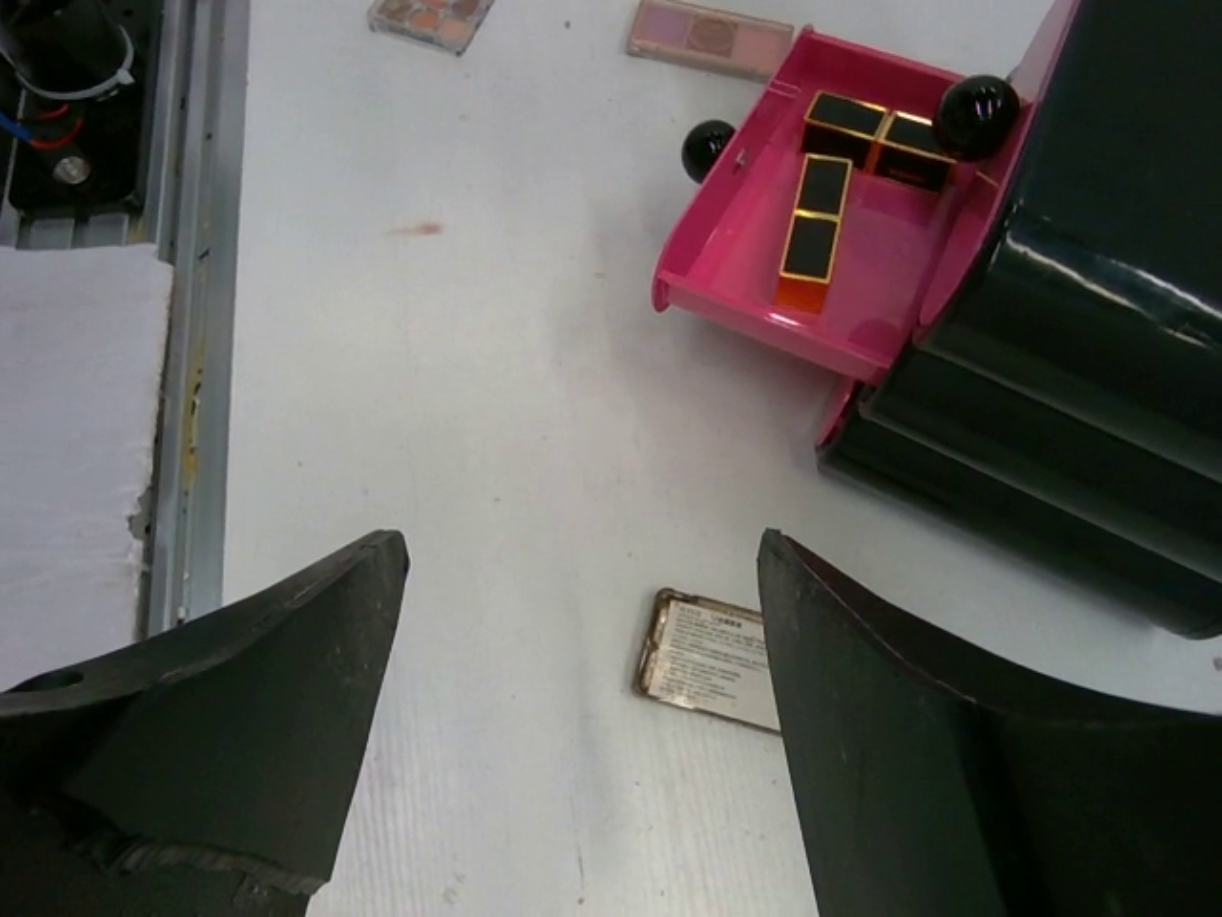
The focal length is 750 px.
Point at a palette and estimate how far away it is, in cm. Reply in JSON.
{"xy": [434, 27], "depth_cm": 48.5}
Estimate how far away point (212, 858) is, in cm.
8.0
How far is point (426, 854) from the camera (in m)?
0.320
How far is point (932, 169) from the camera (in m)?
0.353
